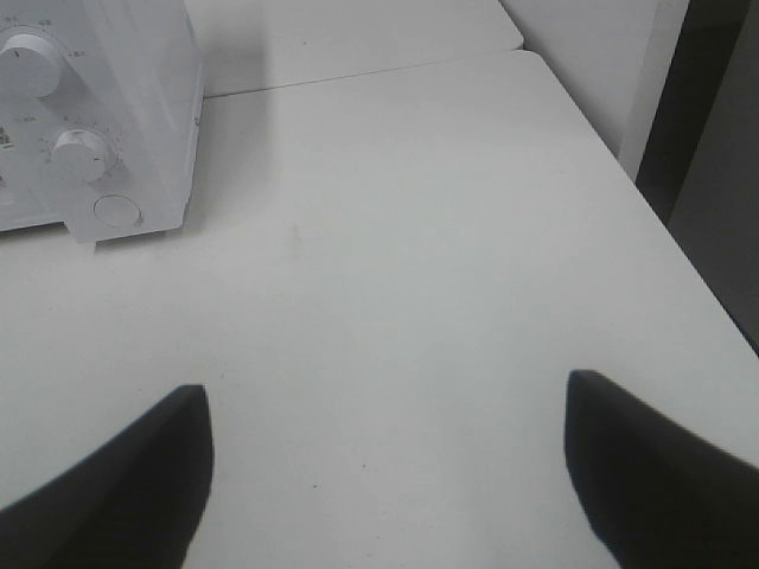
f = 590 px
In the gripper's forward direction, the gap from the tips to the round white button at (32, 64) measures 31.3 cm.
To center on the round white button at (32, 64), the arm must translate left.
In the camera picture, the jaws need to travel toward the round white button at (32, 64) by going up.
